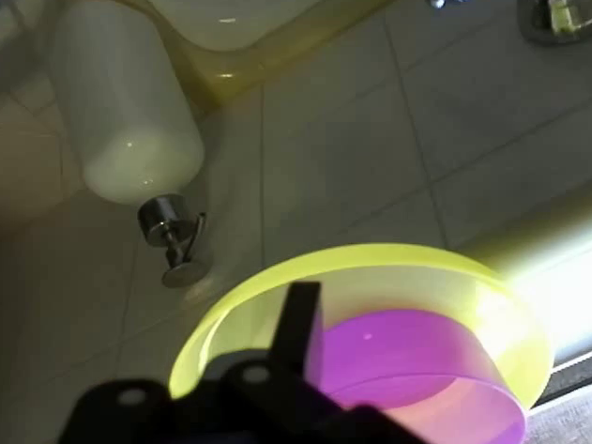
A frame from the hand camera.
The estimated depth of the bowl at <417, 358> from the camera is 11.1 inches.
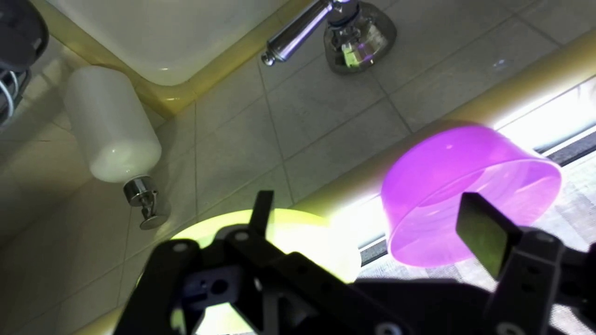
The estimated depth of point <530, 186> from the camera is 9.4 inches.
